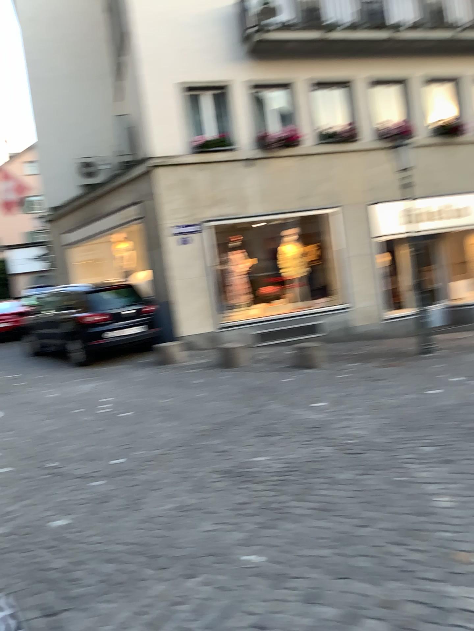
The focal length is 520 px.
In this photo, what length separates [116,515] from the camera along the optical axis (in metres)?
3.46

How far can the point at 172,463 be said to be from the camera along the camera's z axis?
4344 mm

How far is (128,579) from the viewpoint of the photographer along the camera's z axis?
8.75ft

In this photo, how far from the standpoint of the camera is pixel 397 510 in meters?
3.17

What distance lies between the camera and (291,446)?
4531mm

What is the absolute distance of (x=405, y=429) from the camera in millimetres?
4711

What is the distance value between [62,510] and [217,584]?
157 centimetres

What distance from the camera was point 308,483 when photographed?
370cm

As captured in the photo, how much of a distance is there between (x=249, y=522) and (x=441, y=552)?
3.59 ft

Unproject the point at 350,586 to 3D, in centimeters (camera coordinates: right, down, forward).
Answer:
(53, 129, 242)

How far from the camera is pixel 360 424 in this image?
4988 millimetres

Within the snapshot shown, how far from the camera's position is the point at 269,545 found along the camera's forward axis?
2.88 metres

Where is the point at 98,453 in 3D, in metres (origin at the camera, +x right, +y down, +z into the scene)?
(-1.25, 1.32, 4.77)

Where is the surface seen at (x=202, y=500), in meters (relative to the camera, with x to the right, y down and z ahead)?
(-0.23, 1.30, 3.56)
